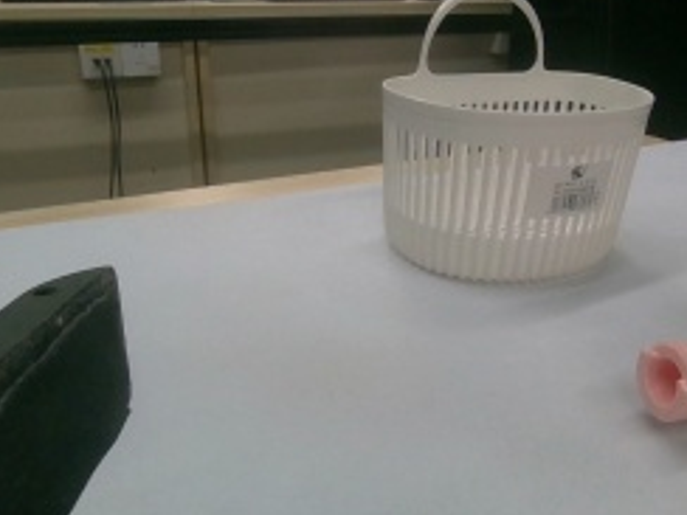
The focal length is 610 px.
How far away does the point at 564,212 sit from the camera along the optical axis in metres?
0.327

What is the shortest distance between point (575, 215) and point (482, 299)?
6.8cm

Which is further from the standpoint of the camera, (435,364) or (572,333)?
(572,333)

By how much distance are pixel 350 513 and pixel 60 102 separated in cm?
137.4

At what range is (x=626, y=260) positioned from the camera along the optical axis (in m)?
0.380

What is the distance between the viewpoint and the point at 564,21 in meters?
1.494

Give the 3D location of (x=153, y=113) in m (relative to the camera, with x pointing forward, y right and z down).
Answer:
(1.444, -0.449, -0.340)

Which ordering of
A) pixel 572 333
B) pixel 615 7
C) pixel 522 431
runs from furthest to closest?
pixel 615 7 > pixel 572 333 > pixel 522 431

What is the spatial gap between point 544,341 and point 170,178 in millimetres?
1361

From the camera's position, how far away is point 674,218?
1.455 feet

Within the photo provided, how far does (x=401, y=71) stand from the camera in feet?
5.439

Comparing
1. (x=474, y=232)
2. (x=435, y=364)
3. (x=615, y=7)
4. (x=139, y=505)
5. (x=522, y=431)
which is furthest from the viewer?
(x=615, y=7)

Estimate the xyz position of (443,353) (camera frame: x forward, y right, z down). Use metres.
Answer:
(0.289, 0.047, 0.045)

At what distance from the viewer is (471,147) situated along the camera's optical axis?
31.1 cm

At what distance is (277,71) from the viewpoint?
5.031ft

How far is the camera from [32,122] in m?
1.345

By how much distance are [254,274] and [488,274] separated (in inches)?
5.27

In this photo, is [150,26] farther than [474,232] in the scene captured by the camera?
Yes

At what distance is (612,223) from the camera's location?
14.02 inches

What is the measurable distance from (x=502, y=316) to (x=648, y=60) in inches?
46.85

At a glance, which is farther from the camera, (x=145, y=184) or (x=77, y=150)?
(x=145, y=184)

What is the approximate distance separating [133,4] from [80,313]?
4.684ft

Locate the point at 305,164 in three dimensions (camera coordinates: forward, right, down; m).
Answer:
(1.673, -0.104, -0.255)
